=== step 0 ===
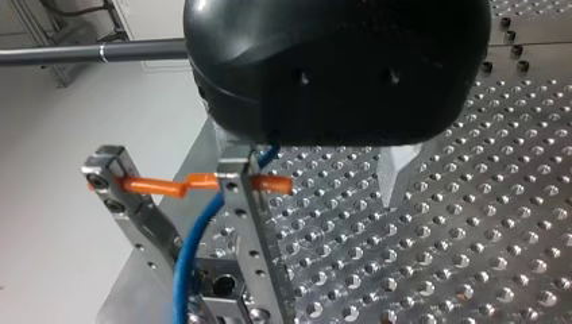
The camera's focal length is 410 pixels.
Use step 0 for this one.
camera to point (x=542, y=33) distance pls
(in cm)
~41.0 cm
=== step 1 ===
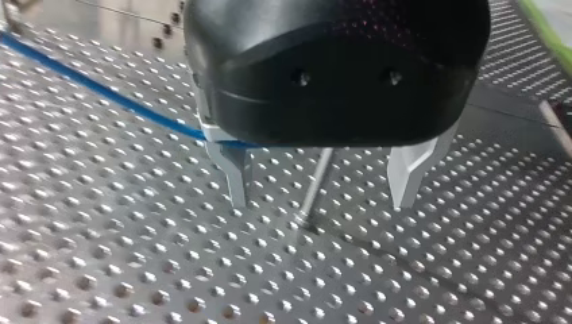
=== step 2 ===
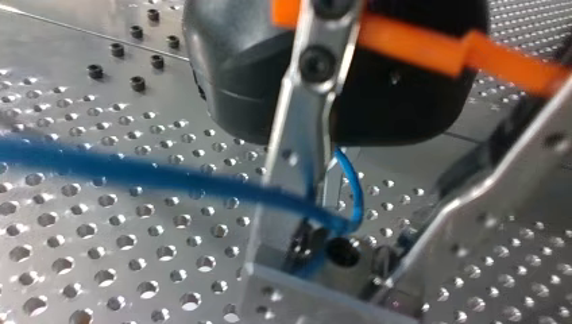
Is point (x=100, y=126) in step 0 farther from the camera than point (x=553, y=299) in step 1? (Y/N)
Y
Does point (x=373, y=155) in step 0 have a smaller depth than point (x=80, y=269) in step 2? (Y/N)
N
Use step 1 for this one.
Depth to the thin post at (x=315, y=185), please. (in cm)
~26.5 cm
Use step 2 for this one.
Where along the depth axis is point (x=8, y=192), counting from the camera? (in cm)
~20.6 cm
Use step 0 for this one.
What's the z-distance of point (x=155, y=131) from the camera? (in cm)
~161.3 cm
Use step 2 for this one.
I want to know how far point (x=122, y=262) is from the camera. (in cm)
~19.2 cm
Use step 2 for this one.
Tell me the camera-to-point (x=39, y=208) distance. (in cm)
~20.4 cm
